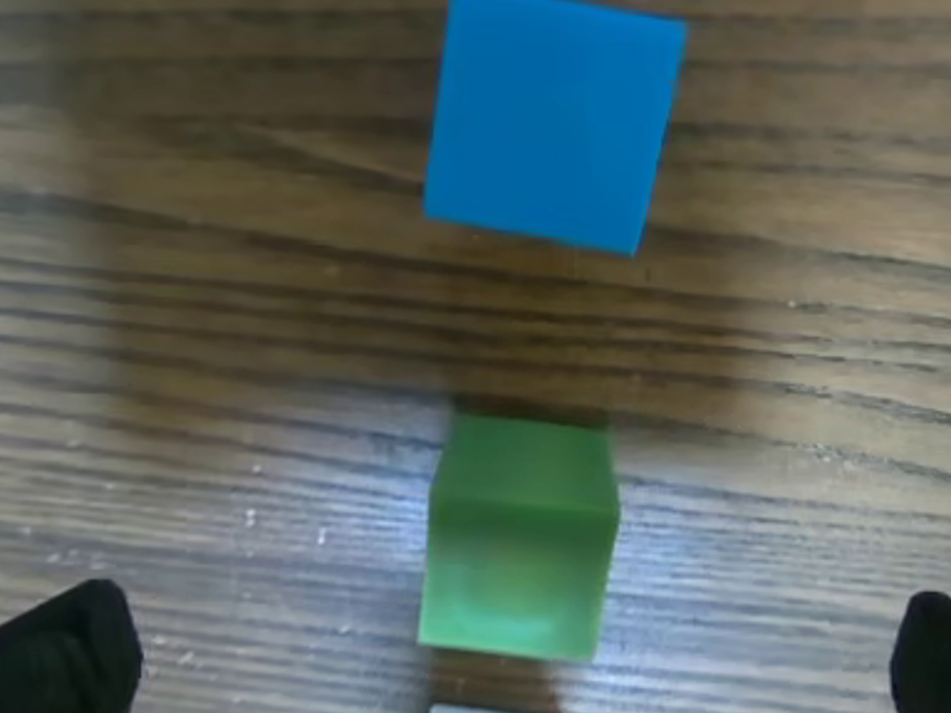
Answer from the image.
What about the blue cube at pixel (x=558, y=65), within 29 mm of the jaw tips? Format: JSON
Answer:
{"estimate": false}
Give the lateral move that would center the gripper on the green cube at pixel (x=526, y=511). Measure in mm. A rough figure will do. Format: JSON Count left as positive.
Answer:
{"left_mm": -2}
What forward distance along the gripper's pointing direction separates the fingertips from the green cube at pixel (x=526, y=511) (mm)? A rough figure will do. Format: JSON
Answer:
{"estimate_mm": 14}
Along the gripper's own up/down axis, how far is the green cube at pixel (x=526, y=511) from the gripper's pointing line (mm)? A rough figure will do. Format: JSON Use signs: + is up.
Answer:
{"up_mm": 7}
